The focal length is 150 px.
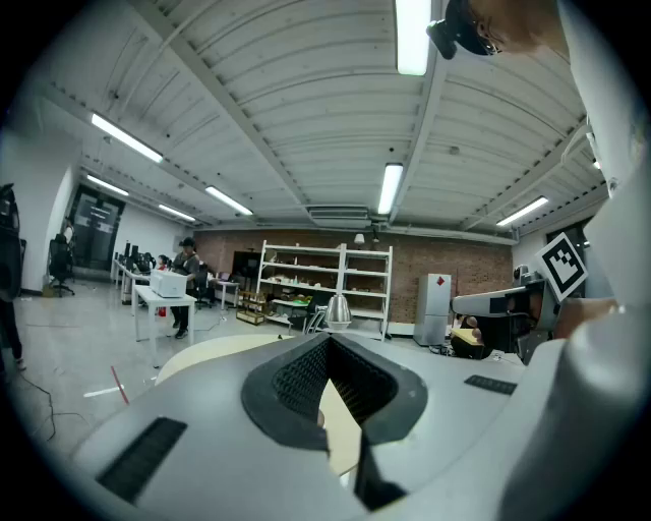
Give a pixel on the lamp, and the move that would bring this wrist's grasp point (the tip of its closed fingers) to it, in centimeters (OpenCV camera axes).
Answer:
(337, 309), offset (1.4, 5.4, 20.6)

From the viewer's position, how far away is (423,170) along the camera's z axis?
1.843 metres

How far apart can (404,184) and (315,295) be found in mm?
2431

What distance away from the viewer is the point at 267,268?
399.8 centimetres

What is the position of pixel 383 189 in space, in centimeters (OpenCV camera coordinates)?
(79.4, -97.1, 196.0)

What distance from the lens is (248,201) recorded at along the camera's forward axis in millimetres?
3387

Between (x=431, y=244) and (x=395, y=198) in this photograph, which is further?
(x=431, y=244)

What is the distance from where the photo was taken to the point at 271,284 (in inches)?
152.72

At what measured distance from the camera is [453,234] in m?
3.020

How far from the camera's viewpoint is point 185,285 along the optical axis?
1.367 metres

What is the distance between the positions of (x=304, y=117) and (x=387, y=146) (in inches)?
40.69

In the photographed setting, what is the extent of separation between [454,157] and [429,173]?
454mm

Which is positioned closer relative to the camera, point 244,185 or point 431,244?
point 244,185

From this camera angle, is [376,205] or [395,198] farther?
[376,205]

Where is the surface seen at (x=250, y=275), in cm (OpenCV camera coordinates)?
(-203.8, 42.6, 386.2)

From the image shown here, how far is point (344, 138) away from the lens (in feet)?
5.193

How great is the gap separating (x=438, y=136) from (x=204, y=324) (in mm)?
4617

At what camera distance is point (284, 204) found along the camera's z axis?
3463 millimetres
